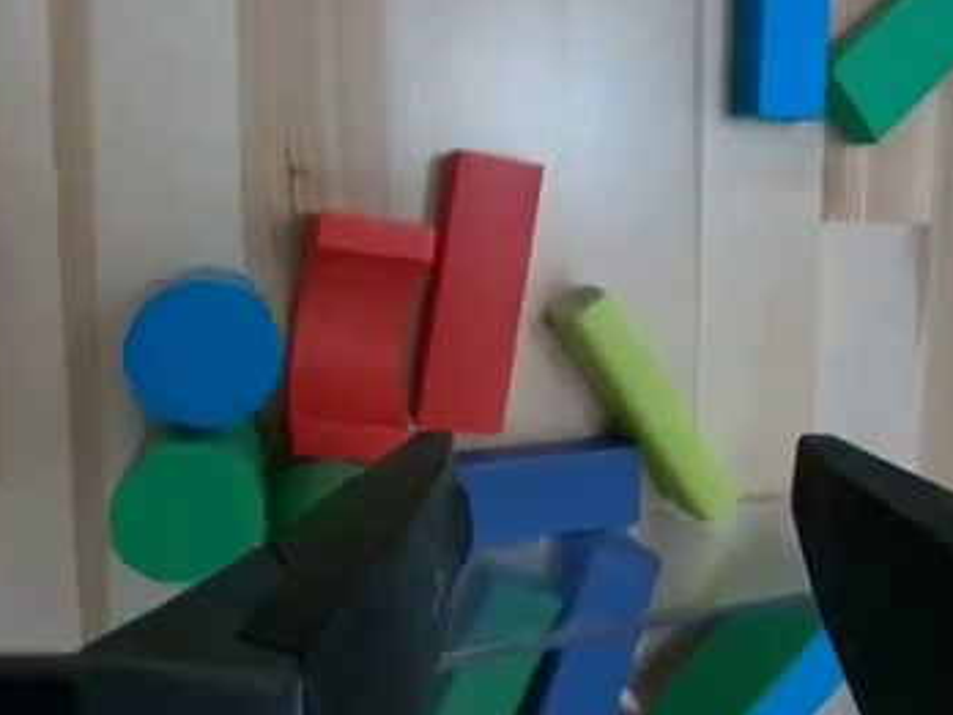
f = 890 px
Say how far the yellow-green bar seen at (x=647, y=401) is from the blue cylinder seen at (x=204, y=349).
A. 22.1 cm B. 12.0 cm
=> B. 12.0 cm
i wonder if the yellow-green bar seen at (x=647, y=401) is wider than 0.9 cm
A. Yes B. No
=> A. Yes
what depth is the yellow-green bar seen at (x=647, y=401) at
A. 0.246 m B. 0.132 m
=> A. 0.246 m
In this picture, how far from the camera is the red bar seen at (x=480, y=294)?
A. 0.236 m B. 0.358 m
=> A. 0.236 m
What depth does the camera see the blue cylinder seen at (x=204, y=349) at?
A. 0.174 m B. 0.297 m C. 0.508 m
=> A. 0.174 m
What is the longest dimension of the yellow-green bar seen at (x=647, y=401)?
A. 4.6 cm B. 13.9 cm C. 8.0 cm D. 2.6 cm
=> C. 8.0 cm
